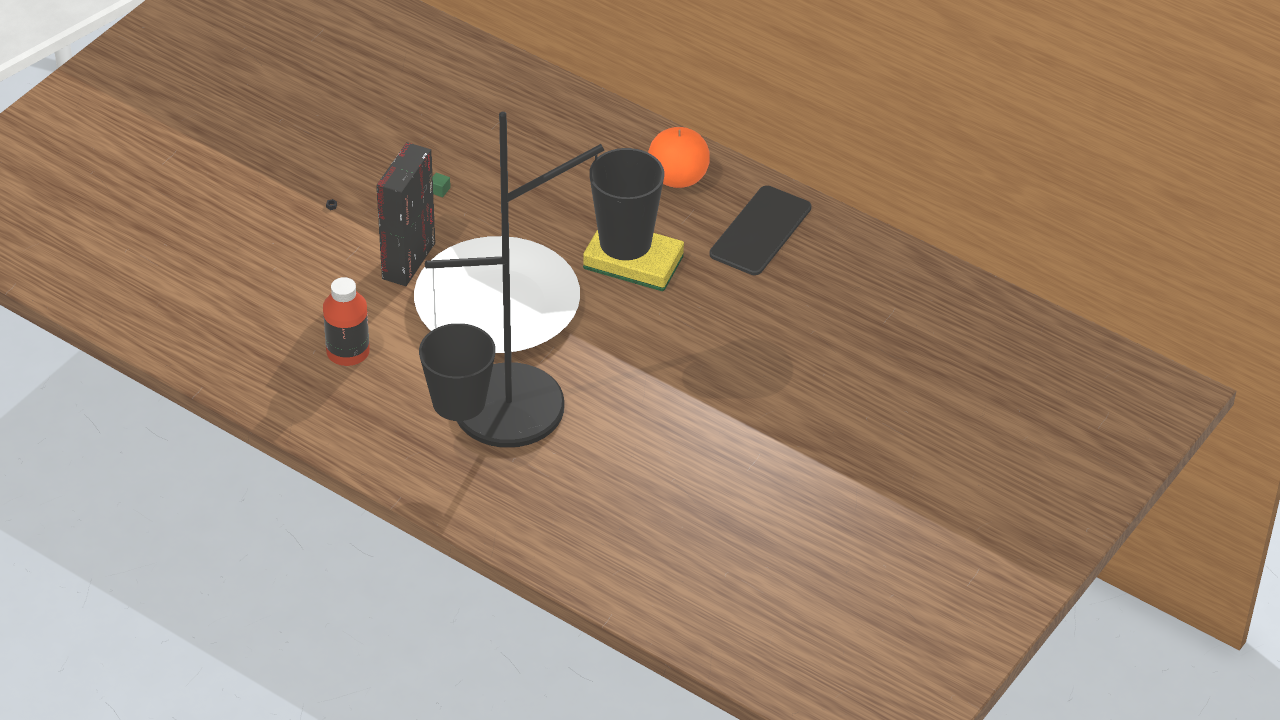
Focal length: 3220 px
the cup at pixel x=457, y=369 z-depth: 12.6 feet
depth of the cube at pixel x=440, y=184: 13.7 feet
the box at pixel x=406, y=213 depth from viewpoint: 13.1 feet
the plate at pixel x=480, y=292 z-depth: 13.4 feet
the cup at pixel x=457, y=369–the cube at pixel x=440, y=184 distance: 1.4 feet
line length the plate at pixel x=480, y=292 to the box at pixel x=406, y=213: 0.5 feet
